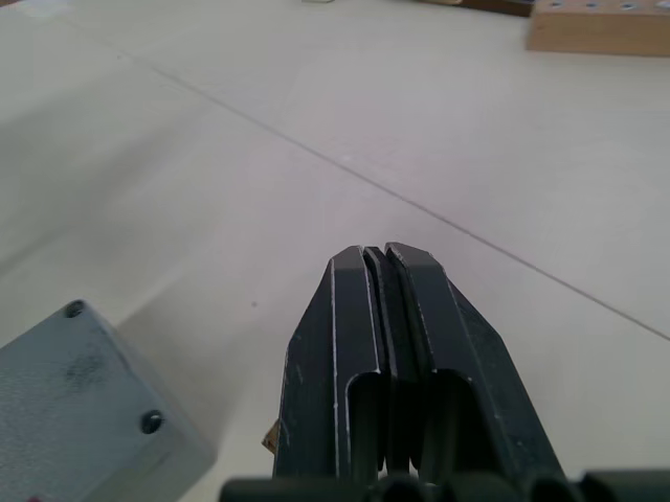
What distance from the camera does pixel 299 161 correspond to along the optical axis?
280 mm

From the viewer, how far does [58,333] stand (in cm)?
14.8

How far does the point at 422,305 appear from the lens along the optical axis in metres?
0.066

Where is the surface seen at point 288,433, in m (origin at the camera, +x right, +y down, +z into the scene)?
(-0.007, 0.026, 0.057)

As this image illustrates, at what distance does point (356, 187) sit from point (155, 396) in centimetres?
17.0

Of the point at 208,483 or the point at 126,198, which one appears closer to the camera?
the point at 208,483

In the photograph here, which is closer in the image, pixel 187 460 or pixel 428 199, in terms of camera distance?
pixel 187 460

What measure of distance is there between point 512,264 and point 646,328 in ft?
0.207

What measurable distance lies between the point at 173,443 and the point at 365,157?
20.8cm

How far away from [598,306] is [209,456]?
184 mm

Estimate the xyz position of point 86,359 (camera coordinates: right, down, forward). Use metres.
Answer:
(-0.087, 0.038, 0.142)

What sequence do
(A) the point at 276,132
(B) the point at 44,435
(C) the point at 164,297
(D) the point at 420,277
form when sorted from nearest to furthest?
(D) the point at 420,277 → (B) the point at 44,435 → (C) the point at 164,297 → (A) the point at 276,132

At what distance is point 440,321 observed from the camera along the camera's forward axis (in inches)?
2.50

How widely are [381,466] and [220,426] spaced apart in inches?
4.93

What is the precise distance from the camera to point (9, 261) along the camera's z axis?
24.3 cm

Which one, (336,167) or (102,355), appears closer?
(102,355)

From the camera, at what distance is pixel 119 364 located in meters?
0.140

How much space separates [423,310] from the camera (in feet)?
0.213

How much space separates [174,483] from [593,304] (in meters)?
0.194

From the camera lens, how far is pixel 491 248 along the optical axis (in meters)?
0.221

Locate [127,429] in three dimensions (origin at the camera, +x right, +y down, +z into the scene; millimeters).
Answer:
(-64, 55, 125)

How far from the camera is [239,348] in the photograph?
7.52 inches

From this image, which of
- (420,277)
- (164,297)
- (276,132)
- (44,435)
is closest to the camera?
(420,277)
